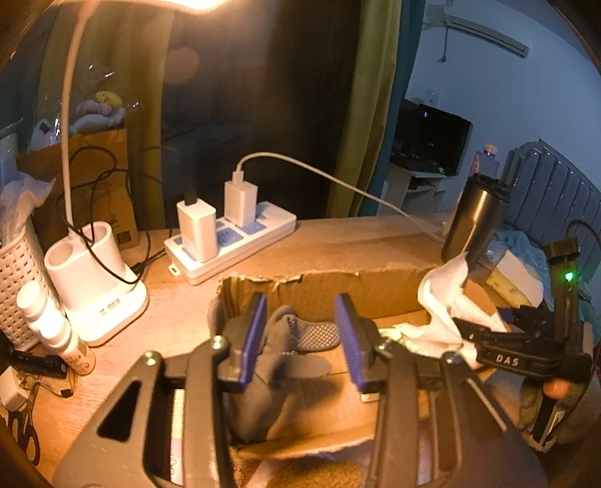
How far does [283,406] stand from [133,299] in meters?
0.179

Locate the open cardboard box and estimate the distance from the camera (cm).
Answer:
(338,278), 19.2 cm

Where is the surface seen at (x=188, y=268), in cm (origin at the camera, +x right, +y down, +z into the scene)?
(-12.0, 2.8, 22.8)

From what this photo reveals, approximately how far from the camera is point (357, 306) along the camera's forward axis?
0.215m

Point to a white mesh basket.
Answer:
(15, 270)

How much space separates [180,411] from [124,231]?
0.241m

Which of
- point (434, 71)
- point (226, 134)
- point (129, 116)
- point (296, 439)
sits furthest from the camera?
point (434, 71)

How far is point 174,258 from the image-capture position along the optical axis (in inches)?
9.66

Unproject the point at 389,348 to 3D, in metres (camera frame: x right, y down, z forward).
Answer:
(0.033, 0.039, 0.073)

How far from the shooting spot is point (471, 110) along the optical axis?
123.8 centimetres

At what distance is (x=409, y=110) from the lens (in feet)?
4.104

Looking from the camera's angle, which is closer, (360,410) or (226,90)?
(360,410)

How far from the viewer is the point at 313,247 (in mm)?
340

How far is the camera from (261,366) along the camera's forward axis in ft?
0.466

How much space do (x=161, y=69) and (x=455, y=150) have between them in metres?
1.742

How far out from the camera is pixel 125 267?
21.7 centimetres

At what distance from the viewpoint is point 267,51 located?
49.4 cm

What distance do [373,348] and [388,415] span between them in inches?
1.24

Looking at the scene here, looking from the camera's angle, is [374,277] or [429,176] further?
[429,176]
